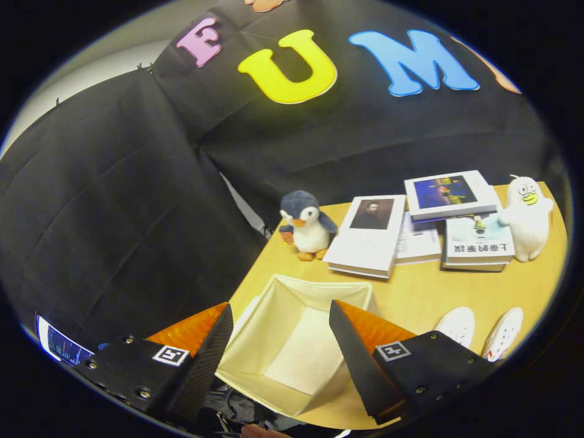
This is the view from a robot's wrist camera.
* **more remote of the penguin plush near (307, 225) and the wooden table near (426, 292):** the penguin plush
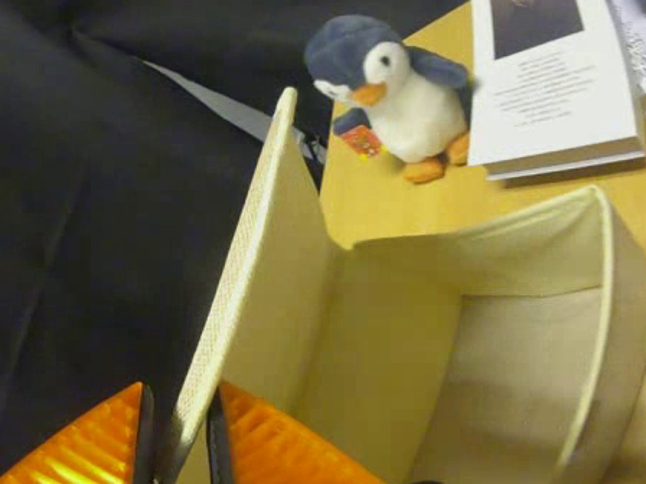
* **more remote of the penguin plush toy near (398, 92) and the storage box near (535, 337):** the penguin plush toy
